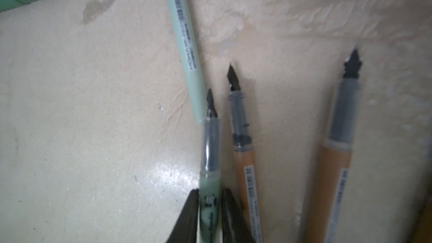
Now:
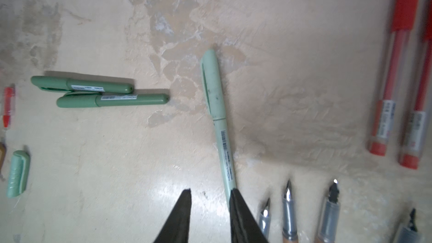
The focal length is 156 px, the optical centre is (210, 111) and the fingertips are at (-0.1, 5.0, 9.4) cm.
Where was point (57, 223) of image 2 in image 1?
out of view
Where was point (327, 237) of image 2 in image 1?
[342, 139]
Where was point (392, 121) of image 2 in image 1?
out of view
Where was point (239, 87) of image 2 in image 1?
out of view
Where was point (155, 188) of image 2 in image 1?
[98, 110]
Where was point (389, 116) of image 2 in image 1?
out of view
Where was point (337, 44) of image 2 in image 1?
out of view
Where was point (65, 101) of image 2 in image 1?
out of view
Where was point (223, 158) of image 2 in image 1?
[180, 35]
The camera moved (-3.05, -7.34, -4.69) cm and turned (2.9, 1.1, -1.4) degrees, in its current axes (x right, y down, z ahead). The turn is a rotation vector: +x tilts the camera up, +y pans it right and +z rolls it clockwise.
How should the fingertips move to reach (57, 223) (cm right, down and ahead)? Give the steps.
In image 1: out of view, so can't triangulate
Depth by eye ~ 19.9 cm
Right of the camera ~ -19.6 cm
Down from the camera ~ 13.4 cm
Offset = (right, down, depth) - fingertips = (-19.6, 13.4, 19.9) - (-0.1, 5.0, 9.4) = (-19.5, 8.4, 10.5) cm
If I closed now, would that point be between the fingertips? no
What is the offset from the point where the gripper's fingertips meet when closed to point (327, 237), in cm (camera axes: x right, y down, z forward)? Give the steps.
In image 1: (342, 139)
Lens distortion: small
Without the rotation = (342, 139) rotated by (-2.9, -1.1, 1.4) degrees = (338, 150)
Shift in y = 150 - 237 = -87 px
Pixels from centre = 150 - 111 = 39 px
Depth = (focal length * move down - pixels from centre * move ahead) / shift = (156 * (-7.34) - 39 * (-4.69)) / (-87) = (-1145.04 - (-182.91)) / (-87) = -962.13 / (-87) = 11.1 cm
Right of the camera ~ 8.4 cm
Down from the camera ~ 8.4 cm
Offset = (right, down, depth) - fingertips = (8.4, 8.4, 11.1) - (-0.1, 5.0, 9.4) = (8.5, 3.4, 1.7) cm
If I closed now, would that point be between the fingertips? no
